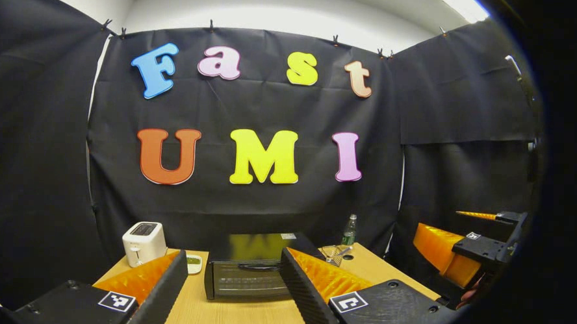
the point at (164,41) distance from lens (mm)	771
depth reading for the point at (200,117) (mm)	865
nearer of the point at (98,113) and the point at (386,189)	point at (98,113)
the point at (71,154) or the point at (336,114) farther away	point at (336,114)
